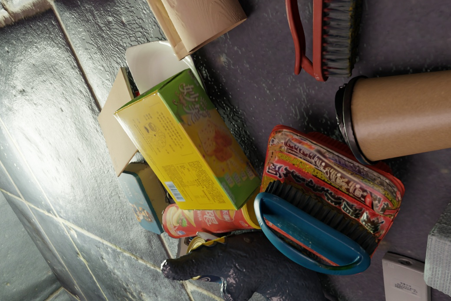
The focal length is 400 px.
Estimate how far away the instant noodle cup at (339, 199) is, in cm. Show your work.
Edges: (266, 150), (397, 214)
Physical span across the line of sight ~ 18.7 cm
Apparent span = sqrt((397 - 266)**2 + (214 - 150)**2) = 146 px
Distance from the camera = focal length * physical span / apparent span = 400 * 18.7 / 146 = 51.2 cm
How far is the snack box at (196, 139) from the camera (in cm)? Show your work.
Edges: (154, 86), (236, 210)
Physical span across the line of sight ~ 23.2 cm
Apparent span = sqrt((236 - 154)**2 + (210 - 86)**2) = 149 px
Distance from the camera = focal length * physical span / apparent span = 400 * 23.2 / 149 = 62.3 cm
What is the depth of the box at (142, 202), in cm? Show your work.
Edges: (129, 163), (164, 231)
Physical span across the line of sight ~ 17.5 cm
Apparent span = sqrt((164 - 129)**2 + (231 - 163)**2) = 76 px
Distance from the camera = focal length * physical span / apparent span = 400 * 17.5 / 76 = 92.1 cm
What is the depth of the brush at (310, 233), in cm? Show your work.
Edges: (254, 201), (369, 266)
Physical span across the line of sight ~ 15.2 cm
Apparent span = sqrt((369 - 254)**2 + (266 - 201)**2) = 132 px
Distance from the camera = focal length * physical span / apparent span = 400 * 15.2 / 132 = 46.1 cm
